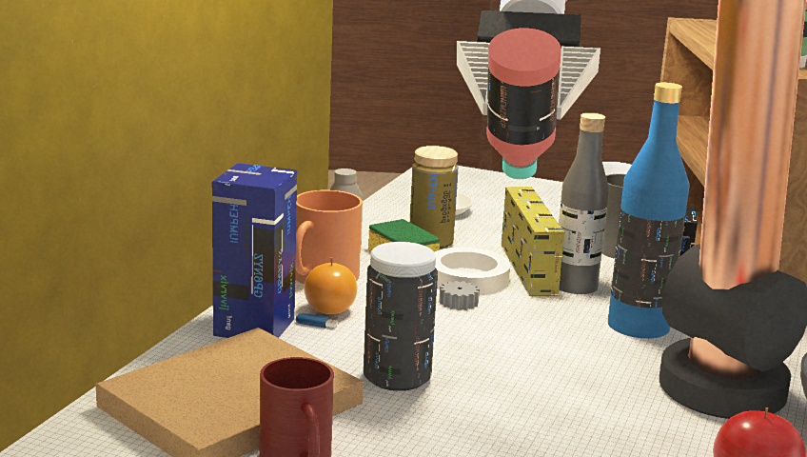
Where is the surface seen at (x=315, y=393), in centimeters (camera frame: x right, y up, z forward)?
(-8.0, -14.9, 106.2)

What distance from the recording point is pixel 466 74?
103.7 centimetres

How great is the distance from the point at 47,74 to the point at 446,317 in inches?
21.83

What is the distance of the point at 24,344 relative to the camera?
1413 mm

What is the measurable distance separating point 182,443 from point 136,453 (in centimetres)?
5.4

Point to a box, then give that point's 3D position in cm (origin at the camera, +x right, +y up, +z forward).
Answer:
(208,396), at (-19.3, -16.7, 116.8)

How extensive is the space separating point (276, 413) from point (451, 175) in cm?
63.4

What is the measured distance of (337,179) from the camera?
63.12 inches

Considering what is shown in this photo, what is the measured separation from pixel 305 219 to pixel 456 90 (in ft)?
11.061

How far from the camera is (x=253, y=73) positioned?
183.7 centimetres

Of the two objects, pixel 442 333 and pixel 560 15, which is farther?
pixel 442 333

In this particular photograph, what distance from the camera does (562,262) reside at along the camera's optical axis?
1.528m

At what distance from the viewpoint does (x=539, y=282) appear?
1.512 m

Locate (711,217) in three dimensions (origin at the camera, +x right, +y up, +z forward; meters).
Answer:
(0.315, 0.011, 1.202)

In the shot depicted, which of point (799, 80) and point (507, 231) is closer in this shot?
point (799, 80)

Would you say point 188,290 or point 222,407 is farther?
point 188,290

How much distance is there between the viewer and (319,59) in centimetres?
205.2

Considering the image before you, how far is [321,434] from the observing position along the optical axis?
1.082m
